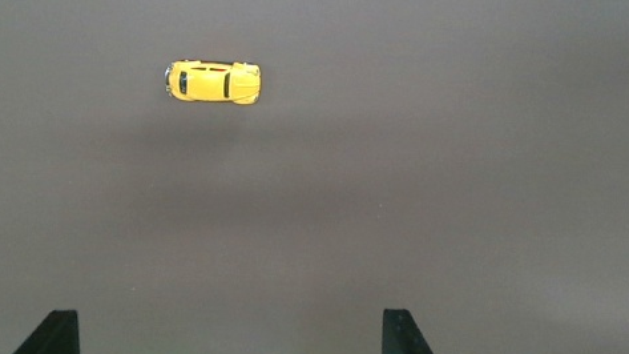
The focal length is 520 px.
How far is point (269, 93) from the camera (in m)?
0.618
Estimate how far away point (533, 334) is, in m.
0.711
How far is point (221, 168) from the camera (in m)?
0.641
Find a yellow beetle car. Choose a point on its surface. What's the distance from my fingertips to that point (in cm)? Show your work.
Where the fingertips would meet: pixel (232, 317), depth ≈ 16.4 cm
Yellow beetle car: pixel (194, 80), depth ≈ 58.1 cm
Forward = object depth - fingertip depth = 58.1 - 16.4 = 41.7 cm
Right of the fingertips ≈ -6.8 cm
Down from the fingertips ≈ -11.0 cm
Distance = sqrt(forward^2 + right^2 + down^2) = sqrt(41.7^2 + (-6.8)^2 + (-11.0)^2) = 43.7 cm
